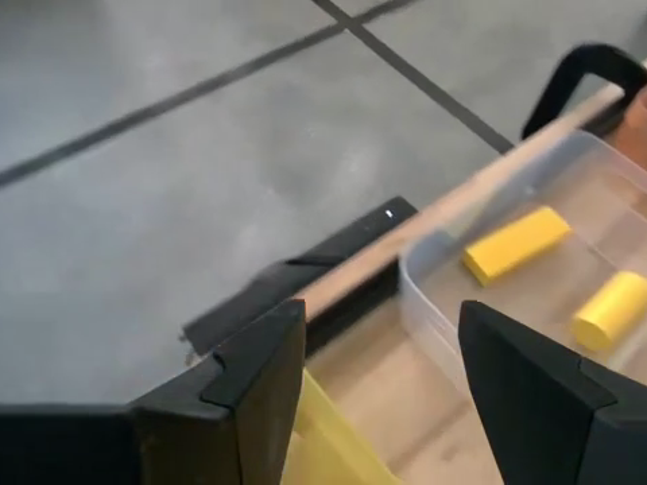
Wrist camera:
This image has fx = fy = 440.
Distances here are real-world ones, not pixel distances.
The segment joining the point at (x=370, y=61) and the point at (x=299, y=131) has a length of 0.5 meters.
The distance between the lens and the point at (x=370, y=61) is 1.8 meters.
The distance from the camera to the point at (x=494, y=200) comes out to 0.3 meters.
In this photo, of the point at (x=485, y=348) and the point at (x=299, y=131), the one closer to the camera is the point at (x=485, y=348).
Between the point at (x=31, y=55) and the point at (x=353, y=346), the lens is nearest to the point at (x=353, y=346).
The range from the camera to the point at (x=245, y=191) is 1.5 meters.
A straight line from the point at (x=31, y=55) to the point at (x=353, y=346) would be 2.2 meters long.
